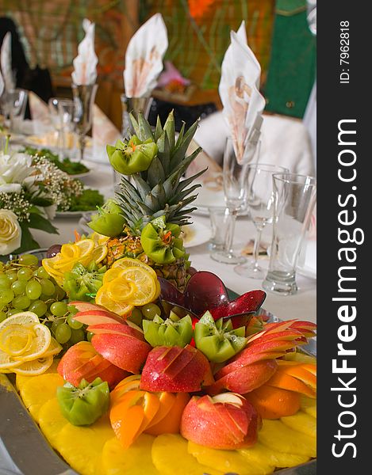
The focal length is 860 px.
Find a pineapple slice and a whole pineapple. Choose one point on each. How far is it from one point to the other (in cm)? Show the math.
Pineapple slice: pixel (271, 457), depth ≈ 82.1 cm
Whole pineapple: pixel (155, 197), depth ≈ 103.5 cm
Offset across the image ≈ 28.3 cm
Depth offset = 103.5 - 82.1 = 21.4 cm
Straight-line distance = sqrt(offset across the image^2 + depth offset^2) = sqrt(28.3^2 + 21.4^2) = 35.5 cm
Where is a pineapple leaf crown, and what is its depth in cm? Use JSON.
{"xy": [160, 177], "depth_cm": 103.6}
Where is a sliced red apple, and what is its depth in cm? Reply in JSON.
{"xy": [220, 421], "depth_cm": 82.1}
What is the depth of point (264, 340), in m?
0.901
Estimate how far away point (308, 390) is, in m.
0.887
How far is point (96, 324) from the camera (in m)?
0.917
